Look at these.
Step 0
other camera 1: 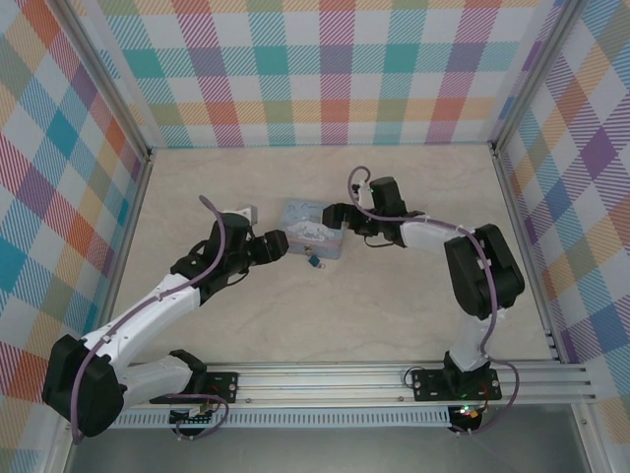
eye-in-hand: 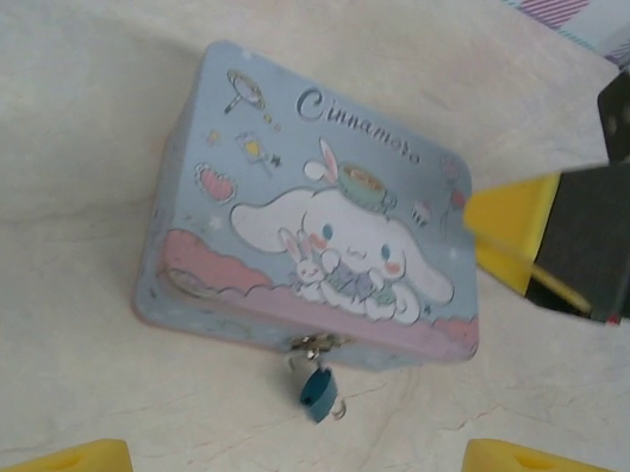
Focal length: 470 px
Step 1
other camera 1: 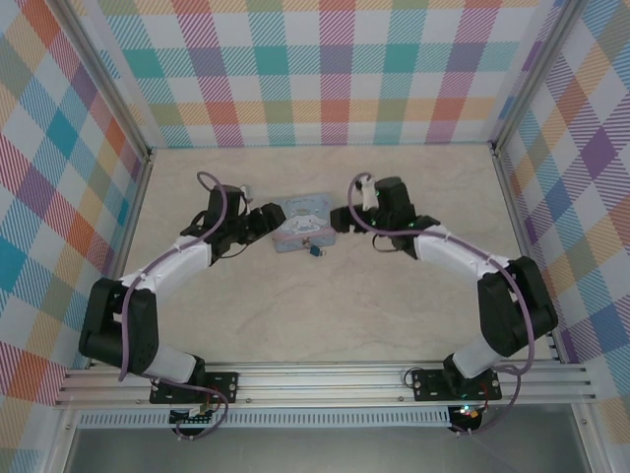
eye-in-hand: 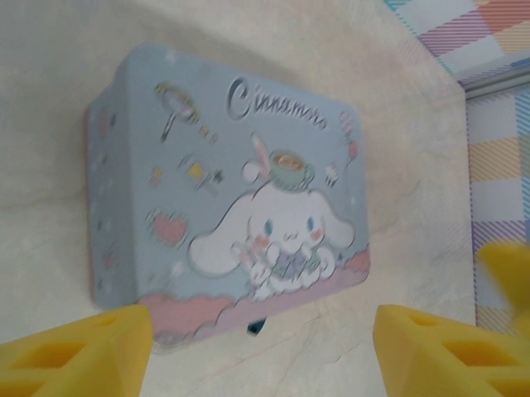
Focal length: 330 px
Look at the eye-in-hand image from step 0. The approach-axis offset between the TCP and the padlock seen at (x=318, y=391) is 0.136 metres.
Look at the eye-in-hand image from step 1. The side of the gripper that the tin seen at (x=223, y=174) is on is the left.
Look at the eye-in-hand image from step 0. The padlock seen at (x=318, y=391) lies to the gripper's right.
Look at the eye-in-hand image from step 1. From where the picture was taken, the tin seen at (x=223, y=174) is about 0.156 metres away.
